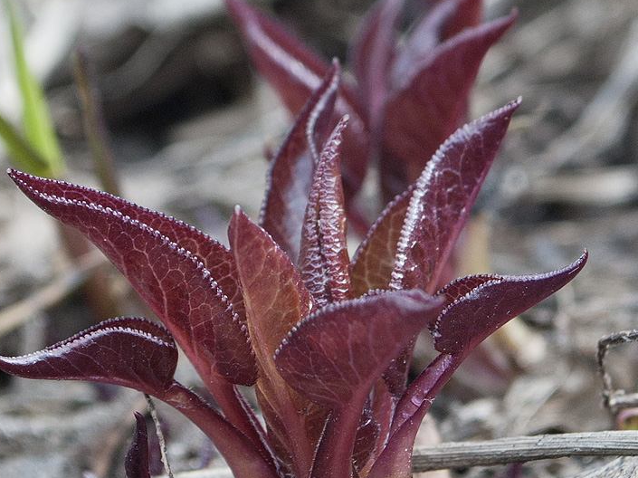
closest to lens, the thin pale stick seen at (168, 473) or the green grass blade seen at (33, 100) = the thin pale stick
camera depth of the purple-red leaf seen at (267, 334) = 0.16 m
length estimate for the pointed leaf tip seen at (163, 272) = 0.04 m
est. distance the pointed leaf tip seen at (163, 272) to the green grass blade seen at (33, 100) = 0.11 m
